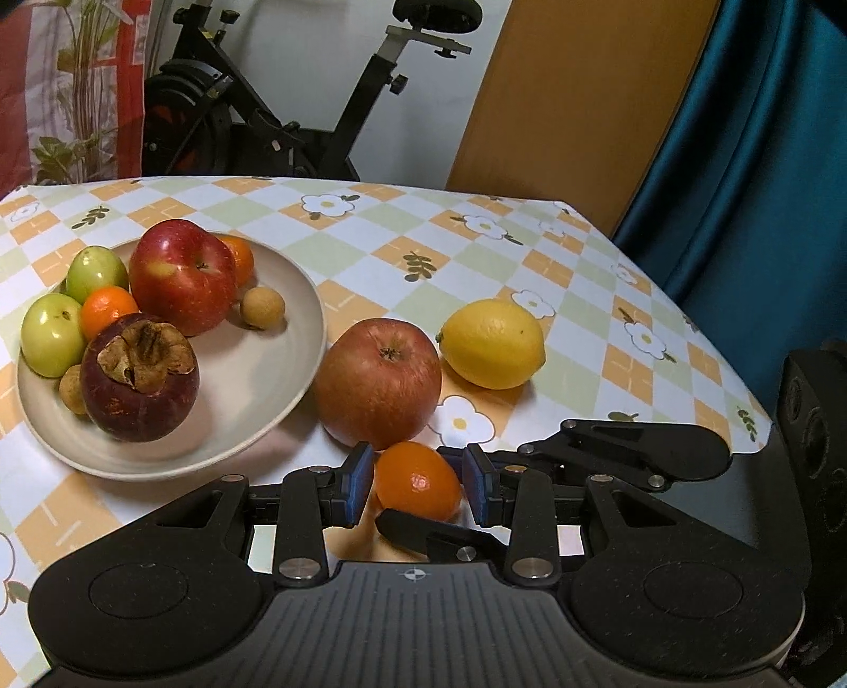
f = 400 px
Prompt: the lemon at pixel (492,340) how wide
Response: 2.3 inches

Prompt: Please give distance of the plate at pixel (254,376) from the lemon at pixel (492,340).
Response: 5.3 inches

